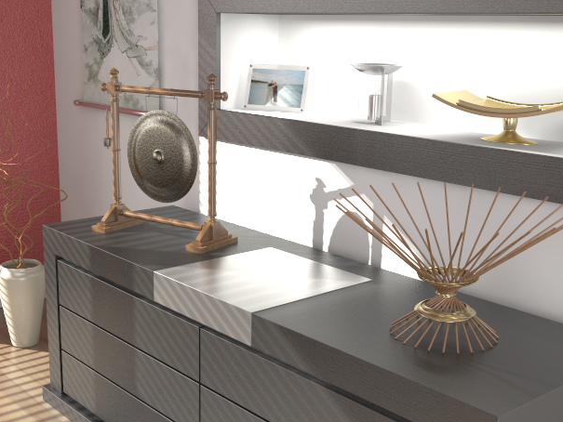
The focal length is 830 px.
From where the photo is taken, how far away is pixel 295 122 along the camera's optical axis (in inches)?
96.8

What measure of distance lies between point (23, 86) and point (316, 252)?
1.81 m

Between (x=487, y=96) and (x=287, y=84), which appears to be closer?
(x=487, y=96)

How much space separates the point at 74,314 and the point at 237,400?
2.65ft

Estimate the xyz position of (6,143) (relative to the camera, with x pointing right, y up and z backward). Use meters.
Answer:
(-1.18, 0.29, -3.53)

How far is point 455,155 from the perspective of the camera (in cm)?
204

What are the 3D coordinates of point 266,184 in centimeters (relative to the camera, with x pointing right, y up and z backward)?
(-5, 8, -263)

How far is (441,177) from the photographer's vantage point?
2077 mm

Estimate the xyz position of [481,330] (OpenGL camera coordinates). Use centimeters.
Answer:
(43, -26, -177)

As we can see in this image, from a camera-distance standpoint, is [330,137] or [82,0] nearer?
[330,137]

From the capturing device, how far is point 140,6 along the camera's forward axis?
3.01m

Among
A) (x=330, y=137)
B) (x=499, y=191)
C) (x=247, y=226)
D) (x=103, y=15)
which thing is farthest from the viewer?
(x=103, y=15)

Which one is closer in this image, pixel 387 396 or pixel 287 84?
pixel 387 396

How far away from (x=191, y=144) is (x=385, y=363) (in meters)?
1.04

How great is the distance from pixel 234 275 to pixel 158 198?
0.49 metres

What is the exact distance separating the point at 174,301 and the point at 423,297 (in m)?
0.62

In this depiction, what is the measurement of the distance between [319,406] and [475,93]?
1038 millimetres

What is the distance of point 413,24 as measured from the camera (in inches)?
95.3

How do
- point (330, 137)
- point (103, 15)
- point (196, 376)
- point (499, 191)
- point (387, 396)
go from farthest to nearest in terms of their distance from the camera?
point (103, 15), point (330, 137), point (196, 376), point (499, 191), point (387, 396)

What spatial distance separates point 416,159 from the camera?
83.9 inches

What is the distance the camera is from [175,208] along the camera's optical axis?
2.88 metres

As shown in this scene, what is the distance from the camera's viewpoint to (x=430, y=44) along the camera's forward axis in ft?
7.82

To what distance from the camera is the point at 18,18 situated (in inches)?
137
